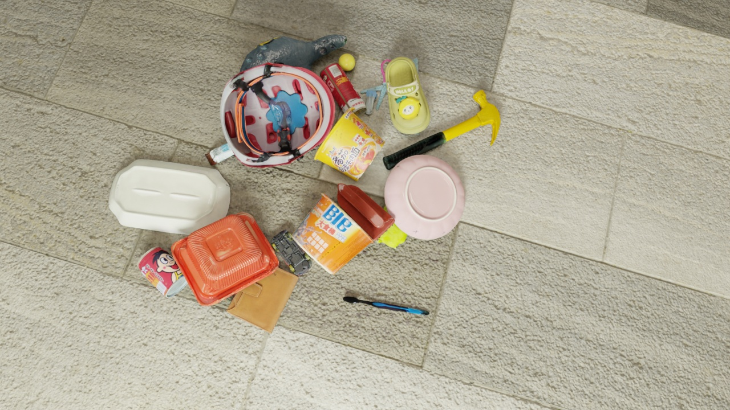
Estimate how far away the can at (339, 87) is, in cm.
122.1
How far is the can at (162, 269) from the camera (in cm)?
109.3
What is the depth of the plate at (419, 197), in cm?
114.8
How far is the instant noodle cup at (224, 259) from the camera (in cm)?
107.9
